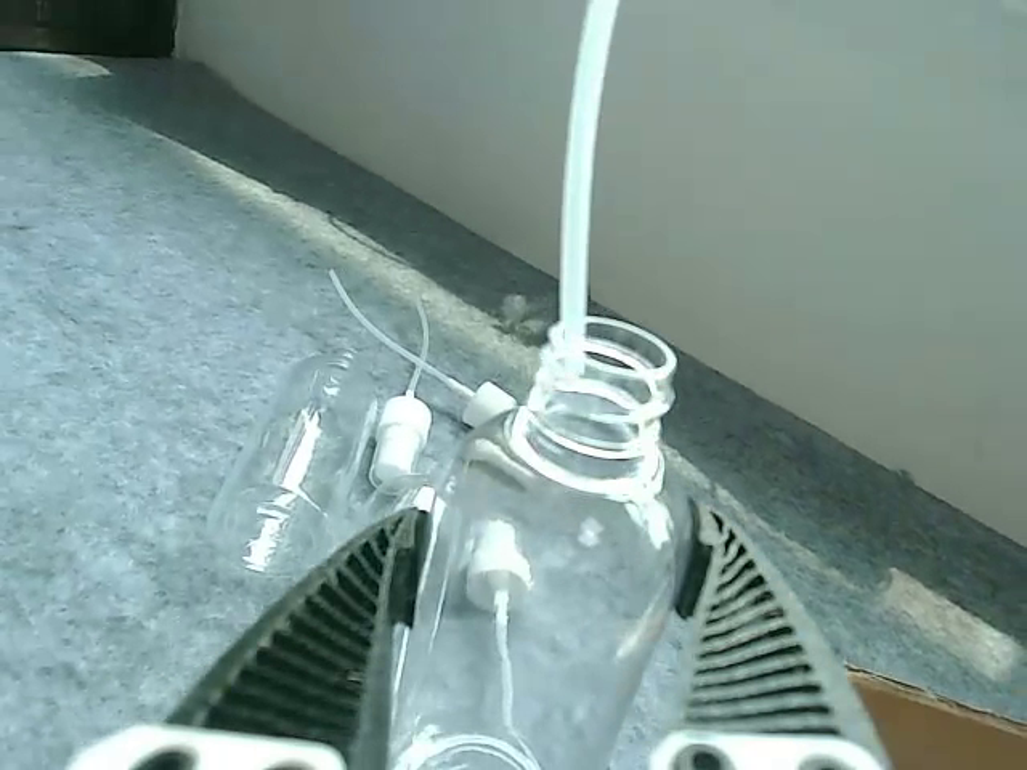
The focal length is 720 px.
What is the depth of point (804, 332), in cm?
44.5
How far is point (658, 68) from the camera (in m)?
0.443
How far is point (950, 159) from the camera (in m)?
0.377
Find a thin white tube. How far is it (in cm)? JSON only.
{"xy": [382, 337], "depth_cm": 38.9}
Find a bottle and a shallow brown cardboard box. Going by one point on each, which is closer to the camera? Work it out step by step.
Bottle: at (294, 472), depth ≈ 29.0 cm
Shallow brown cardboard box: at (928, 730), depth ≈ 24.2 cm
Depths: 24.2 < 29.0
Answer: shallow brown cardboard box
